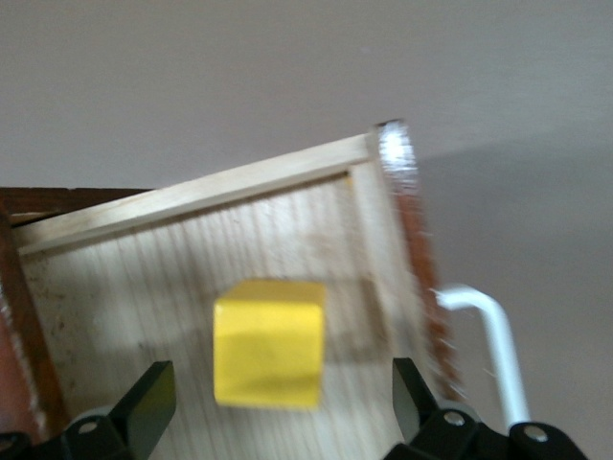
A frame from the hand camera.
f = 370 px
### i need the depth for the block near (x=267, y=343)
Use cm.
15.3 centimetres

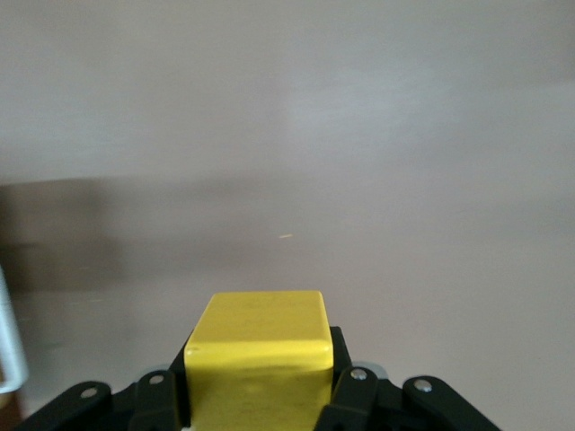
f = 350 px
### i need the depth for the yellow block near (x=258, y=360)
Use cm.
11.6 centimetres

